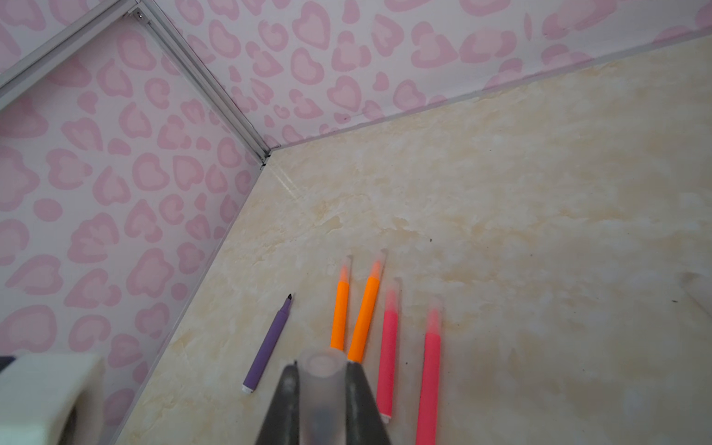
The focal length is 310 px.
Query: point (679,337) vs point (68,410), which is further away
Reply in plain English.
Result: Point (679,337) is the more distant one.
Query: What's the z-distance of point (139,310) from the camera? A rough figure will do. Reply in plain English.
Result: Somewhere near 55 centimeters.
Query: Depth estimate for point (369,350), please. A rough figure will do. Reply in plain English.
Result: I'd estimate 35 centimeters.
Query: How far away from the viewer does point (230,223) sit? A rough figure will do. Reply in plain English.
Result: Somewhere near 73 centimeters.
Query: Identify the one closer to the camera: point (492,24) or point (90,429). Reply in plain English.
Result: Point (90,429), by the look of it.
